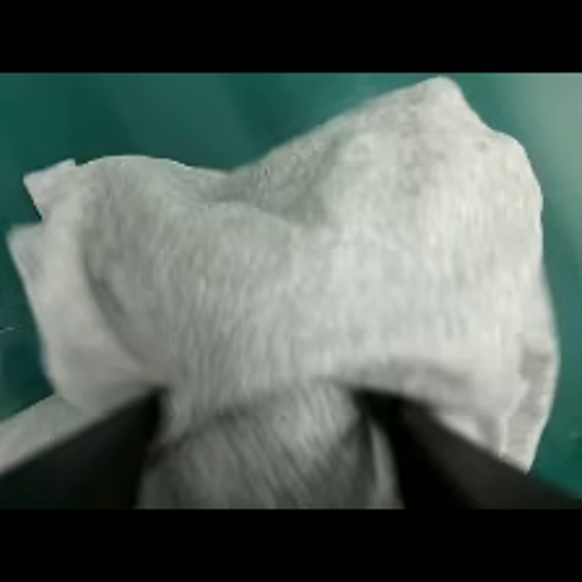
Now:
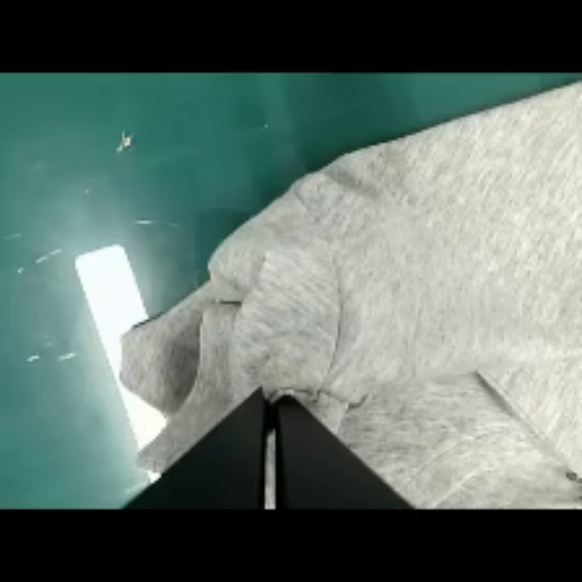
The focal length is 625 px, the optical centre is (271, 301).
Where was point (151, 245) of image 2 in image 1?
out of view
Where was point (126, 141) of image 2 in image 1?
out of view
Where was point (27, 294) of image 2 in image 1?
out of view
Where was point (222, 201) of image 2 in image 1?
out of view
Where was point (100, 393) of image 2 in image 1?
out of view
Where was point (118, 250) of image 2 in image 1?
out of view
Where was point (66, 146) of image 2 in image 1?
out of view
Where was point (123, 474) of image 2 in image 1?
out of view
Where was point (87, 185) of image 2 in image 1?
out of view
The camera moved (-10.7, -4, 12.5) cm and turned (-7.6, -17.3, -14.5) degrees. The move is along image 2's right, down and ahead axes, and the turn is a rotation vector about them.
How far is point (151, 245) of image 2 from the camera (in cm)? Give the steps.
In image 1: out of view, so can't triangulate
Depth by eye: about 24.7 cm
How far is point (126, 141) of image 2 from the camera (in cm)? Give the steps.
In image 1: out of view, so can't triangulate
Depth by eye: about 24.2 cm
